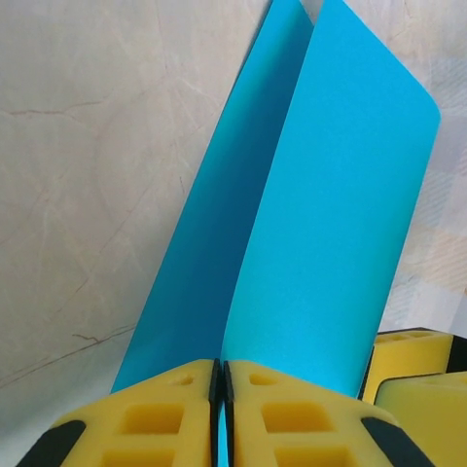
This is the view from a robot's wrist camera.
> does the paper near (320,224) fall within 10 centimeters of gripper tips
yes
